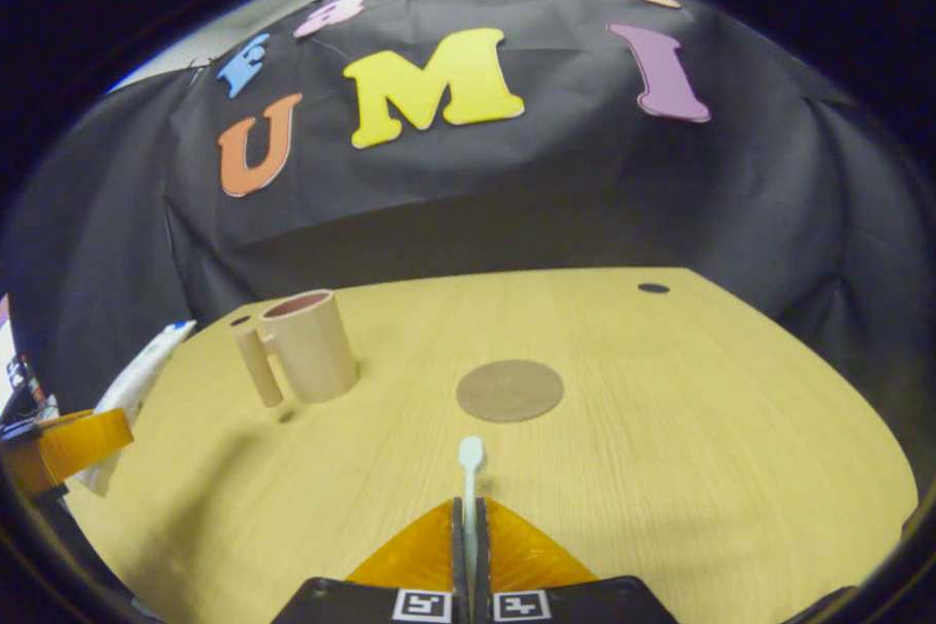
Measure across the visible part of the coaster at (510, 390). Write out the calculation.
Real span ~ 9.0 cm
Edges: (457, 396), (563, 385)
Span in the image = sqrt((563 - 457)**2 + (396 - 385)**2) = 107 px
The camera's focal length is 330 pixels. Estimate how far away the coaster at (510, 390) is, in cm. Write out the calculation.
Depth = focal length * real span / span in the image = 330 * 9.0 / 107 = 27.8 cm
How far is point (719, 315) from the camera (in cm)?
36.5
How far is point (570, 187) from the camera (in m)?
0.505
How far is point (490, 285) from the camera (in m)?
0.565
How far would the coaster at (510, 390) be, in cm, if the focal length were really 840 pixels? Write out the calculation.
Depth = focal length * real span / span in the image = 840 * 9.0 / 107 = 70.7 cm
